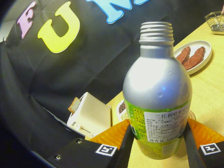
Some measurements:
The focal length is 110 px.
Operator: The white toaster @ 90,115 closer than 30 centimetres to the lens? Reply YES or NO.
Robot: NO
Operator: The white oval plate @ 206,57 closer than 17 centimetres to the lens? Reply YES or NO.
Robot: NO
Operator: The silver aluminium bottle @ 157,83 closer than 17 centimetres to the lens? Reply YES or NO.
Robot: YES
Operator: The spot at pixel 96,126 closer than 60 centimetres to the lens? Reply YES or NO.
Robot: YES
